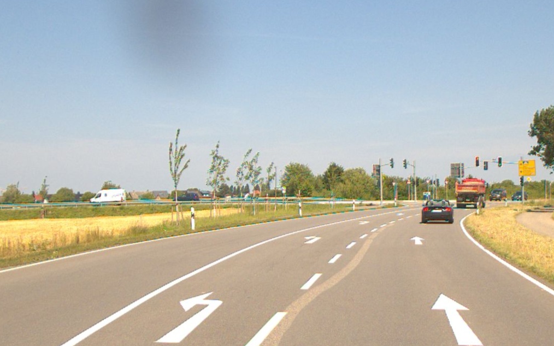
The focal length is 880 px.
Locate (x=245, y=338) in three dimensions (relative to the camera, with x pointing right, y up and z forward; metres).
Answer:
(-0.33, -1.65, 9.23)

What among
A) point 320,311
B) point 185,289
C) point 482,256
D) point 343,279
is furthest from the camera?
point 482,256

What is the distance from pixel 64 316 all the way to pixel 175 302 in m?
1.85

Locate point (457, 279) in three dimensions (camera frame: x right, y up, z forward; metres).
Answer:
(3.25, -1.84, 15.74)

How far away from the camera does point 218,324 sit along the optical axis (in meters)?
10.3

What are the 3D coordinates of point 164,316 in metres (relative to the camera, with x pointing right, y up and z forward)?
(-1.40, -1.70, 11.01)

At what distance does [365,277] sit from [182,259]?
6307 millimetres

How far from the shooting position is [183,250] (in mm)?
23998

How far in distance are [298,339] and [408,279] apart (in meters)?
7.08

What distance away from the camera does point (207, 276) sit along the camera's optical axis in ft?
53.7

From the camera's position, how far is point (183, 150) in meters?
61.6

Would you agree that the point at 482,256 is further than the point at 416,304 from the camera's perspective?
Yes

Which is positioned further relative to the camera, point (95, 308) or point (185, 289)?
point (185, 289)

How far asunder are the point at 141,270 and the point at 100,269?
0.95 metres

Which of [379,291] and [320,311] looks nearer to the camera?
[320,311]

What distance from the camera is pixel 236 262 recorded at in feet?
65.2

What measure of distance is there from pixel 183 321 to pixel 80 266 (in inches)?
351

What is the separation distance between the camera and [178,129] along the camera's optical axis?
61.6 m

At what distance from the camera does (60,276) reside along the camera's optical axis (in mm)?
16602

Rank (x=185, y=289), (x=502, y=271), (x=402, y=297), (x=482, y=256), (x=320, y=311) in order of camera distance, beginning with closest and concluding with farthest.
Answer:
1. (x=320, y=311)
2. (x=402, y=297)
3. (x=185, y=289)
4. (x=502, y=271)
5. (x=482, y=256)

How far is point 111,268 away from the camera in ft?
60.7

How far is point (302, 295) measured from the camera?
43.2ft

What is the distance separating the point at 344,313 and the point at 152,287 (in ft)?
14.7
